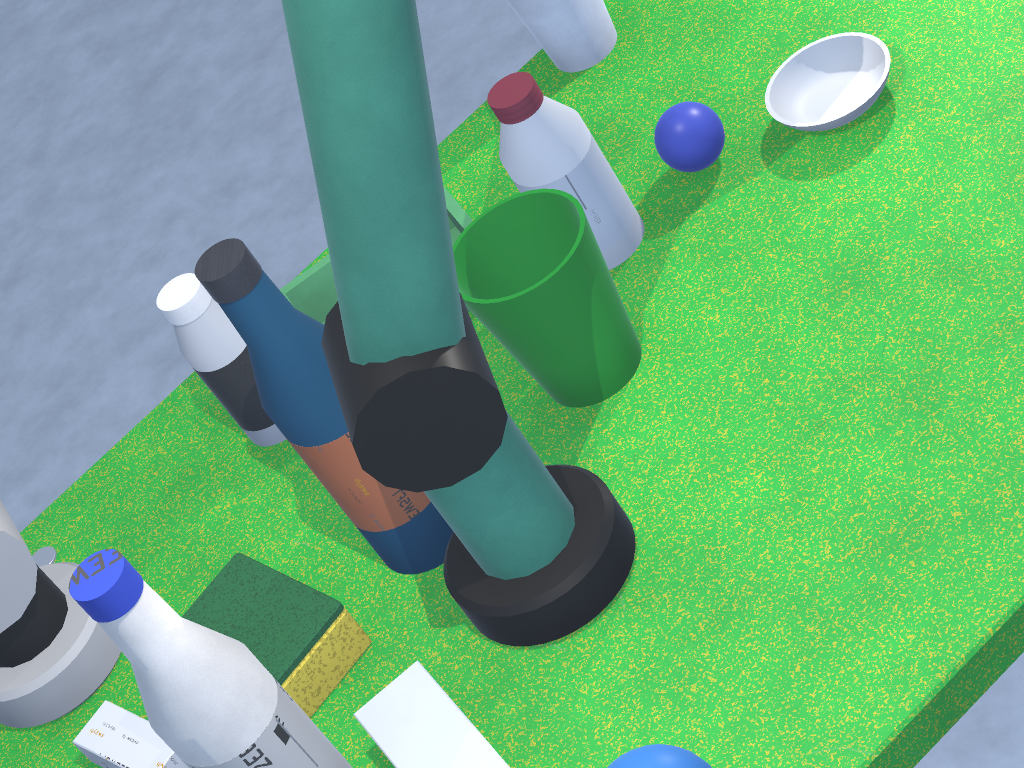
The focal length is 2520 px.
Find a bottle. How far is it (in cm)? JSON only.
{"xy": [316, 410], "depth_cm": 132.6}
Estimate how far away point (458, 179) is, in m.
1.65
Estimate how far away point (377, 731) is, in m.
1.29
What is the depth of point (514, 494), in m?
1.29
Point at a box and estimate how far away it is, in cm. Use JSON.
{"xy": [124, 741], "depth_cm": 140.2}
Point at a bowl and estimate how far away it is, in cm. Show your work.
Pixel: (829, 82)
Endpoints: (770, 112), (889, 53)
Span in the image = √((889 - 770)² + (112 - 53)²) = 133 px
Actual span ≈ 7.9 cm
Distance from the camera = focal length · actual span / span in the image = 2520 · 7.9 / 133 = 149.7 cm
